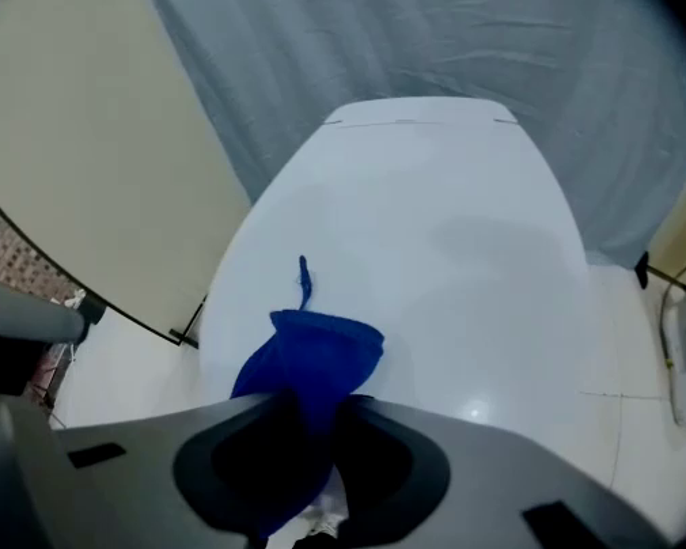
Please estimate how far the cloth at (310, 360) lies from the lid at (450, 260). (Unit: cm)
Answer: Approximately 13cm.
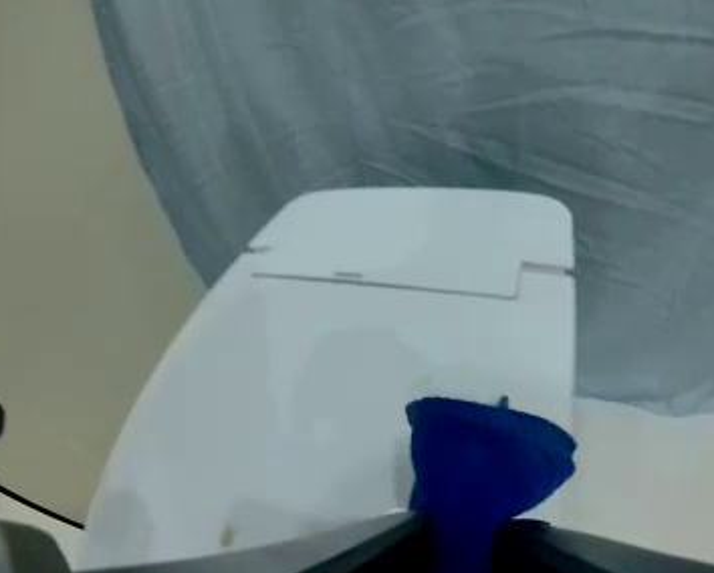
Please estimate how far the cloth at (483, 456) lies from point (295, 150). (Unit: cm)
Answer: Approximately 64cm.
